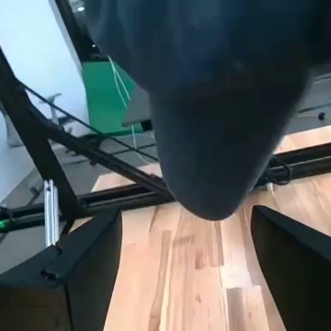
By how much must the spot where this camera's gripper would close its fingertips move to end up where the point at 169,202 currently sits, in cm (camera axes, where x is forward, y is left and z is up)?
(50.5, 0.1, -5.8)

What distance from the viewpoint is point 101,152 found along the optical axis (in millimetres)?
594

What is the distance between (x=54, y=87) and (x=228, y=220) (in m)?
2.844

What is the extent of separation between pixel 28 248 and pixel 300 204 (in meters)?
2.183

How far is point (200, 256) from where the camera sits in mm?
461

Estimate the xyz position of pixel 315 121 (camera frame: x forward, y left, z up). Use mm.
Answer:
(2515, -1270, 369)

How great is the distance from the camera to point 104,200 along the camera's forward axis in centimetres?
67.8

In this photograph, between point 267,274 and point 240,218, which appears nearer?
point 267,274

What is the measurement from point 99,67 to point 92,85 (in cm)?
20.1

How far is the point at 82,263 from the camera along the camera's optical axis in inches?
2.57

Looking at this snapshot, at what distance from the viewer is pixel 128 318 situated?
0.402m

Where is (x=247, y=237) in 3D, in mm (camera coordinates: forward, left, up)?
(467, -129, -113)

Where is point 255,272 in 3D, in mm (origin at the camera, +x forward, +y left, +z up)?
(407, -124, -147)

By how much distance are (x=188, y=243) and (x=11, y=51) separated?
2.741 m

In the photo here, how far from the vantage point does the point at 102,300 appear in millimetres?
81

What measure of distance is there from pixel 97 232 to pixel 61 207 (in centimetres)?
60.6

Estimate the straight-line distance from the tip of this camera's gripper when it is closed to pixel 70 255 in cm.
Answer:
5.3

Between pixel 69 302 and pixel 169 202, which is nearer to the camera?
pixel 69 302

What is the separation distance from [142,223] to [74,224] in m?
0.161

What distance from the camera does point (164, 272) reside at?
0.456m

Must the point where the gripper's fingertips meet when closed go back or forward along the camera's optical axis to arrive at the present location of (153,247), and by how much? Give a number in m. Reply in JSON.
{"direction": "forward", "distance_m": 0.402}

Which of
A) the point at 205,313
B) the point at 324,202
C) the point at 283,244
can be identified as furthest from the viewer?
the point at 324,202

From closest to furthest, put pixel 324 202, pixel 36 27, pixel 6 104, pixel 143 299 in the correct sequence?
pixel 143 299 < pixel 324 202 < pixel 6 104 < pixel 36 27

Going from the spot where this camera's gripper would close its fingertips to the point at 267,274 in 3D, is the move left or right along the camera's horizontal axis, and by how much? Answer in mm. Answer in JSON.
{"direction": "right", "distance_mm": 22}

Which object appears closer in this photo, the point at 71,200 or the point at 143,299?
the point at 143,299

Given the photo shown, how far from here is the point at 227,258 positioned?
17.41 inches

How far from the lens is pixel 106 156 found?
59.3 cm
